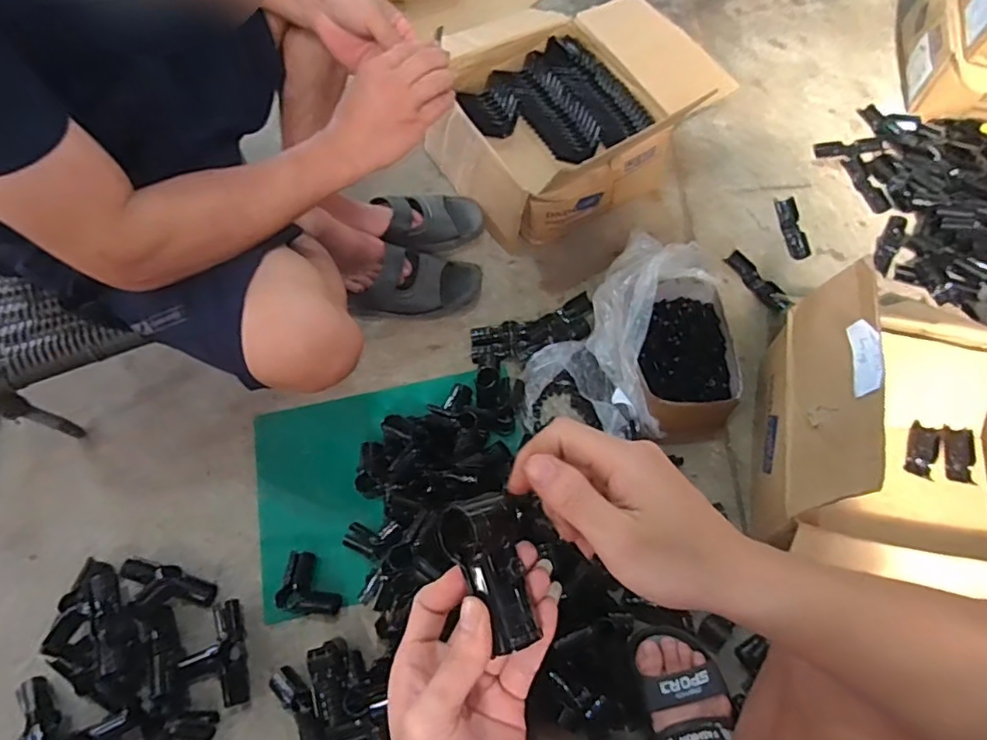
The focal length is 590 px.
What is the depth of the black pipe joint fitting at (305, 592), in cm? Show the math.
Opposite edges: (274, 599), (343, 600)
Physical span ≈ 9.5 cm
Span in pixels = √((343 − 274)² + (600 − 599)²) = 69 px
Distance = focal length × physical span ÷ span in pixels = 590 × 9.5 ÷ 69 = 81.2 cm
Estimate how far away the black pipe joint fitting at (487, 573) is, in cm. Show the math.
Opposite edges: (470, 499), (512, 654)
Physical span ≈ 8.7 cm
Span in pixels = √((512 − 470)² + (654 − 499)²) = 161 px
Distance = focal length × physical span ÷ span in pixels = 590 × 8.7 ÷ 161 = 31.9 cm
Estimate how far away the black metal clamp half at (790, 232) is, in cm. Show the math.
Opposite edges: (782, 199), (802, 260)
Physical span ≈ 11.3 cm
Span in pixels = √((802 − 782)² + (260 − 199)²) = 64 px
Distance = focal length × physical span ÷ span in pixels = 590 × 11.3 ÷ 64 = 104.2 cm
